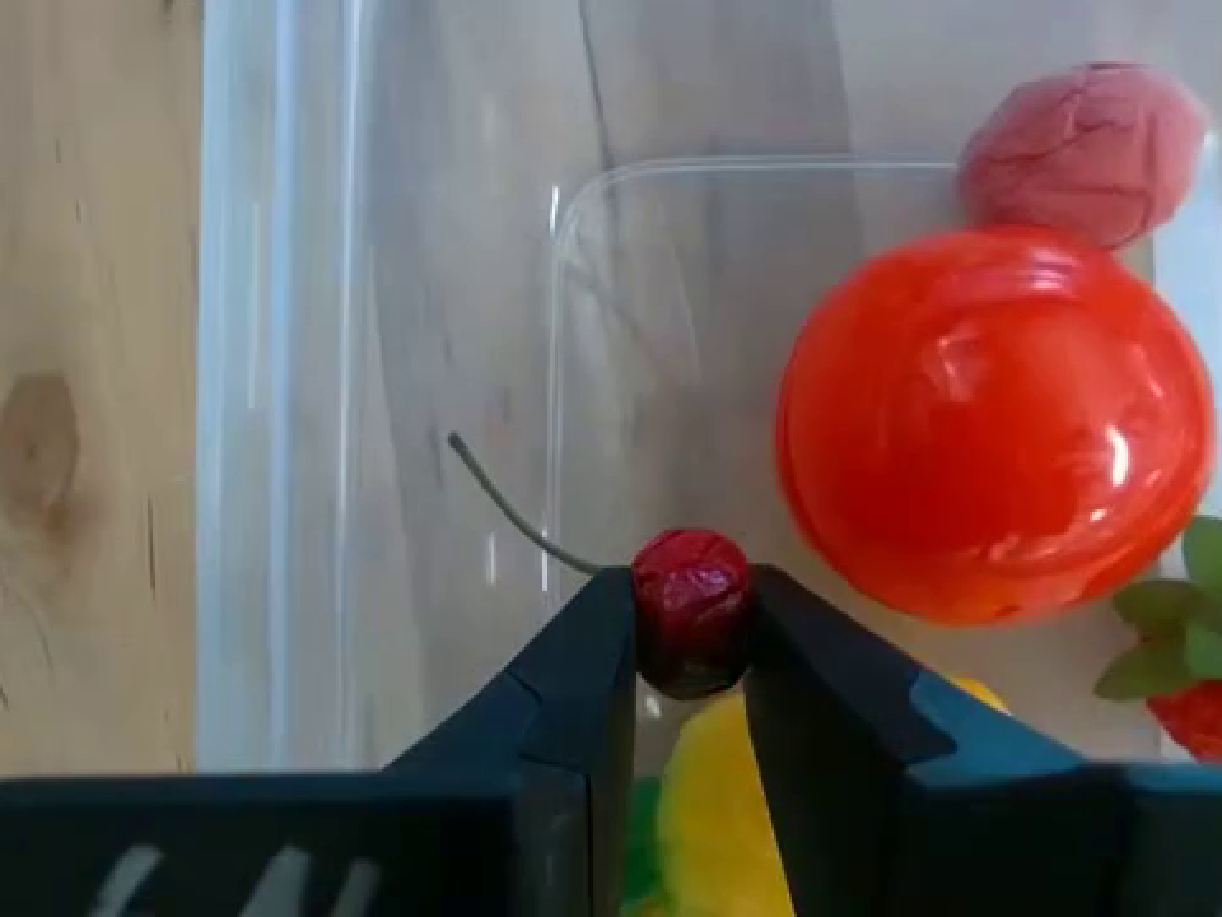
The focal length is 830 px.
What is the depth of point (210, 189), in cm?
14.8
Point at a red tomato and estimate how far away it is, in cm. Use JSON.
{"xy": [996, 444], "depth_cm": 9.9}
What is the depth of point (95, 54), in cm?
15.0
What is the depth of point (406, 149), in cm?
14.6
